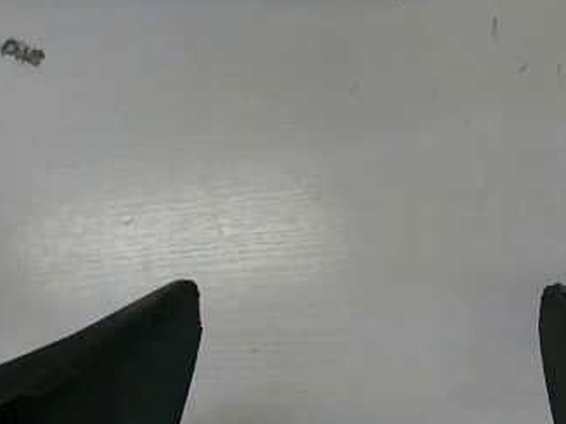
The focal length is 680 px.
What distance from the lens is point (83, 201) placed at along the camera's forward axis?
42.7cm

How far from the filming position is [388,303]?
38.0 cm

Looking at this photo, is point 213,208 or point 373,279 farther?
point 213,208

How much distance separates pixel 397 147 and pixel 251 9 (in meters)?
0.119

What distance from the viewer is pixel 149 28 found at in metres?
0.422

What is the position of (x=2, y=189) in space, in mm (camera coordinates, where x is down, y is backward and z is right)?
(-14, -440, -167)

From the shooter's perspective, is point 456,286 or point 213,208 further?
point 213,208

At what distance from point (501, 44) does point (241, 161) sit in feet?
0.537

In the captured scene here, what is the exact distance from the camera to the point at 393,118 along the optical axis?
38.3 cm

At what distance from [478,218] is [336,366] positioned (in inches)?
4.55

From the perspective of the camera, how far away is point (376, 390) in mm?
380

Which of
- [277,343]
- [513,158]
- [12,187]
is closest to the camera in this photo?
[513,158]

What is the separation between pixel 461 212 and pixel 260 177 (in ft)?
0.385

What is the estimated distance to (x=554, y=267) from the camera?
1.174ft

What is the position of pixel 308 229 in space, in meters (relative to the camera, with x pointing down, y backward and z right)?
(0.010, -0.393, 0.016)

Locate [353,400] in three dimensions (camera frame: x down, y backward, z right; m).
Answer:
(0.107, -0.382, 0.040)

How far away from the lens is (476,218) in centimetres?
37.0

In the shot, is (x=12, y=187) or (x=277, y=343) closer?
(x=277, y=343)

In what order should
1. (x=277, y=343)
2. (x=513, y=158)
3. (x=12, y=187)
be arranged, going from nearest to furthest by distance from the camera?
(x=513, y=158), (x=277, y=343), (x=12, y=187)

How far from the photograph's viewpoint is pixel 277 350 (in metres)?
0.394

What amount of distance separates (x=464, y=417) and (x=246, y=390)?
0.410 feet

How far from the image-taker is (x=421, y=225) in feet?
1.237

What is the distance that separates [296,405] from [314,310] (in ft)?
0.181
